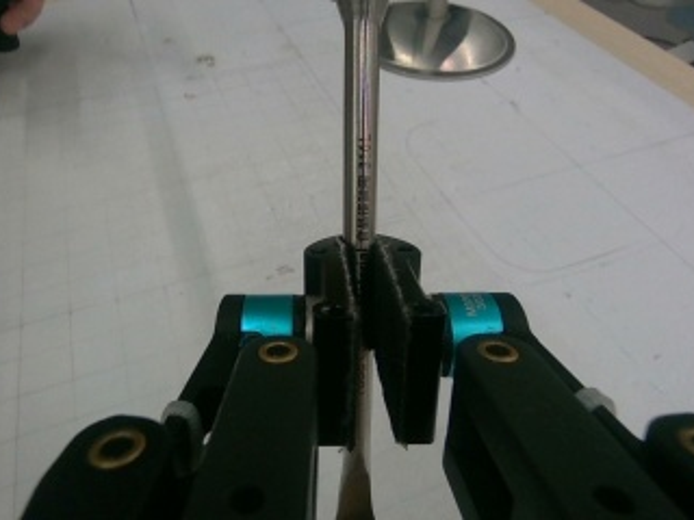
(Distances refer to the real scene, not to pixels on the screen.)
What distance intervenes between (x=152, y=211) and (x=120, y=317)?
7.5cm

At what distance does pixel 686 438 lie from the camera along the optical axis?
55 millimetres

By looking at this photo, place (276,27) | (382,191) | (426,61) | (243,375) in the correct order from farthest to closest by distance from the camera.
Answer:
(276,27), (426,61), (382,191), (243,375)

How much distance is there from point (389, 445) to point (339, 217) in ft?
0.436

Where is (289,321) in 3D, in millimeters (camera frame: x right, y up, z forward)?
(-11, -11, 85)

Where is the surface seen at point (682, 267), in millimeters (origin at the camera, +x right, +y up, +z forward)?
(180, -4, 268)

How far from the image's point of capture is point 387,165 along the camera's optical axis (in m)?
0.312

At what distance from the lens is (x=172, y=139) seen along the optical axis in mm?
319

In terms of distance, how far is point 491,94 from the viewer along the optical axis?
37.4 centimetres

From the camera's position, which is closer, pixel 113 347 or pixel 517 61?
pixel 113 347

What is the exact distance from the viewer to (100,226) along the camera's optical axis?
264mm

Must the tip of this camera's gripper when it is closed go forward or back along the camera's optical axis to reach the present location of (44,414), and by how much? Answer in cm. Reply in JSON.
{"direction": "forward", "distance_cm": 8.1}

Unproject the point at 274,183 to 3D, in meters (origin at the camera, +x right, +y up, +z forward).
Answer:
(-0.047, 0.049, 0.296)

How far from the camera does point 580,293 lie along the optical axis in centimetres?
25.3

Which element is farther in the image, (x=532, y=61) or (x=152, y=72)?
(x=532, y=61)

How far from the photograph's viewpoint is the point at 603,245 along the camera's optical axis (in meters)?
0.276

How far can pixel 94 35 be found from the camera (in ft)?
1.349

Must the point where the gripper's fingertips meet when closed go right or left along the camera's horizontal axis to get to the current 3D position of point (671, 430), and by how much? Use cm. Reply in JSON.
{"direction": "right", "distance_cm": 3.7}

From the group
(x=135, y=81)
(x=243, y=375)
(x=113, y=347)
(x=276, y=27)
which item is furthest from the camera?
(x=276, y=27)

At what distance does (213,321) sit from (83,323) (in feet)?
0.212

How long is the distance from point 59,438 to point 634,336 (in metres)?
0.266

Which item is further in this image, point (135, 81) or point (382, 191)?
point (135, 81)

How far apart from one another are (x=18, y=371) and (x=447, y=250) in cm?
22.4

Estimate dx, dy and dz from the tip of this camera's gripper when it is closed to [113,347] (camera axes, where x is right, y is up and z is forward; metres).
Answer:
(-0.111, -0.036, 0.104)

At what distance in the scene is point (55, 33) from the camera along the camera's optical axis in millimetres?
412

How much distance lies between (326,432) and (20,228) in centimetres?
26.3

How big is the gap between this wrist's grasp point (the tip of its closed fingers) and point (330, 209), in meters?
0.175
